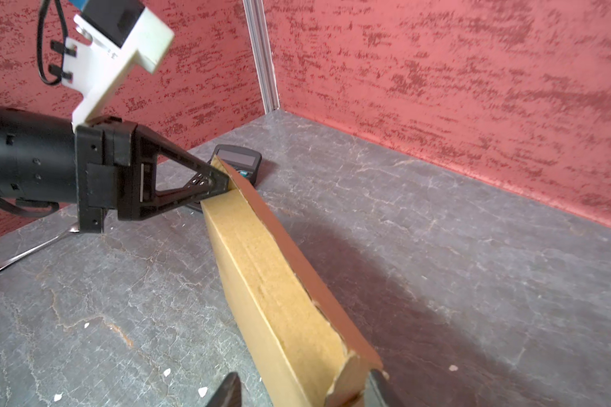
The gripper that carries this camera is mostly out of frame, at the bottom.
The box at column 272, row 290 is at a depth of 16.8 centimeters.
To grasp the box at column 272, row 290, the jaws have to slide left.
